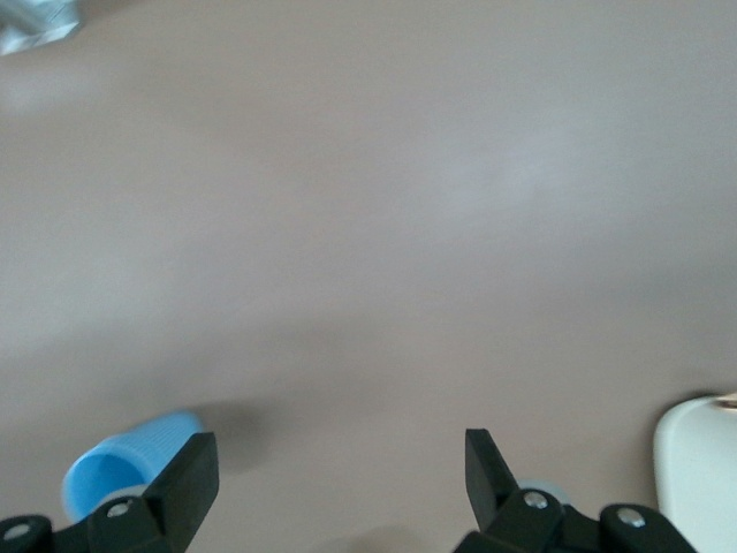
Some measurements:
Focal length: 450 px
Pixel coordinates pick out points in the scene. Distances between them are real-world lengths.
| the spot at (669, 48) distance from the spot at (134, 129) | 593 millimetres |
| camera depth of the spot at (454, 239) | 495 millimetres |
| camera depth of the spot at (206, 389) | 519 millimetres |
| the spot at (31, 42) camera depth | 499 millimetres |
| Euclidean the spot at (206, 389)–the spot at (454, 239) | 334 millimetres |
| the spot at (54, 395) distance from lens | 528 millimetres |
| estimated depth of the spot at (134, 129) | 502 millimetres |
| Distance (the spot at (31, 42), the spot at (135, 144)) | 162 millimetres |
